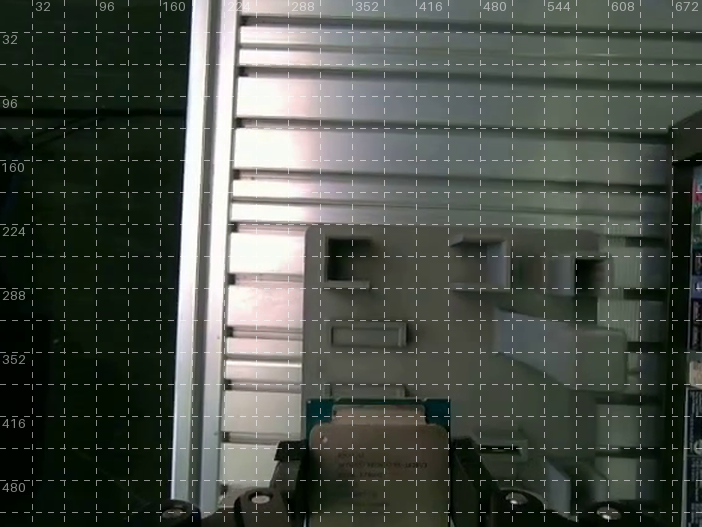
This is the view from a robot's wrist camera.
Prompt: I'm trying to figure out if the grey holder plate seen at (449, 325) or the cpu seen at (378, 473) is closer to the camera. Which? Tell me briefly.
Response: Should be the cpu.

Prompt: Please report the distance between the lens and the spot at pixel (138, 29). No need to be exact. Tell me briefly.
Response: It's 124 centimeters away.

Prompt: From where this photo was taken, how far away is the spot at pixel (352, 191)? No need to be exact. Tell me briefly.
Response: Roughly 37 centimeters.

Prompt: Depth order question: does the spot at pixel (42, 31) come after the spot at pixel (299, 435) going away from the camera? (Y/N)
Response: Y

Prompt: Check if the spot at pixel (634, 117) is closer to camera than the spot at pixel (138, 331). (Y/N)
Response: Y

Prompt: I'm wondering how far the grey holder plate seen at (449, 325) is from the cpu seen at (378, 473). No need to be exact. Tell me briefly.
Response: Roughly 22 centimeters in a straight line.

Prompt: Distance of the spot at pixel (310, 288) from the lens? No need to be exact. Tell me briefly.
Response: That's 36 centimeters.

